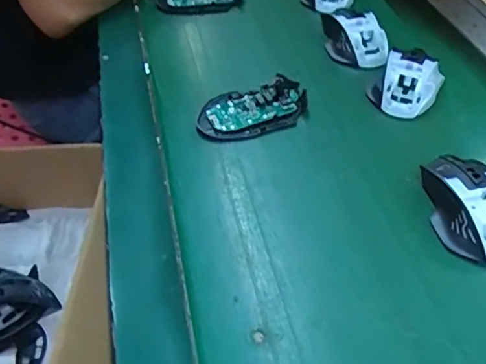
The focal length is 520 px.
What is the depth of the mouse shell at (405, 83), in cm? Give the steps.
Edges: (425, 52), (387, 114)
True size ≈ 7.9 cm
Size in the image = √((425 - 387)² + (114 - 52)²) = 73 px
Depth = focal length · true size / size in the image = 520 · 7.9 / 73 = 56.3 cm
